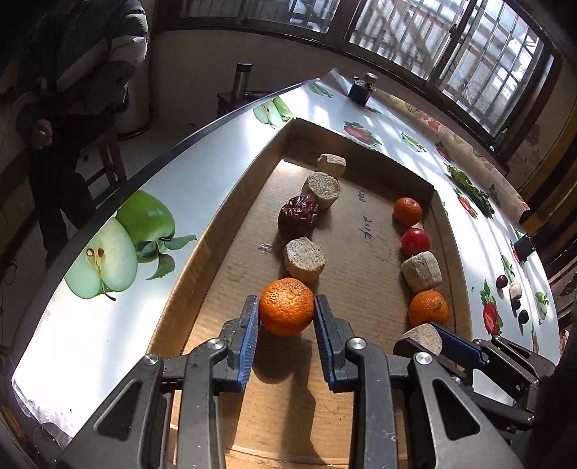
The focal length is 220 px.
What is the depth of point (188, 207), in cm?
15.5
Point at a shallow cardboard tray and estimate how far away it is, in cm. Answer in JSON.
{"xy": [227, 205], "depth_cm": 13.3}
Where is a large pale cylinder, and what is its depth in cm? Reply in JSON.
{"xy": [421, 271], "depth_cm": 15.9}
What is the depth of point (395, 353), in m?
0.118
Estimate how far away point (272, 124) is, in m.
0.257
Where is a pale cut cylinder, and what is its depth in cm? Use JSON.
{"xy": [305, 259], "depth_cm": 14.3}
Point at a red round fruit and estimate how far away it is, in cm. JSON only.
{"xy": [415, 242], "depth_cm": 18.0}
